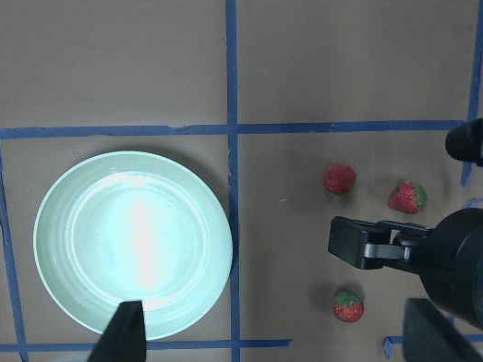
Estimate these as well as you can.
range to the pale mint plate at (130, 227) (cm):
44.4
left/right shift for the pale mint plate at (130, 227) (cm; count left as positive):
13.2
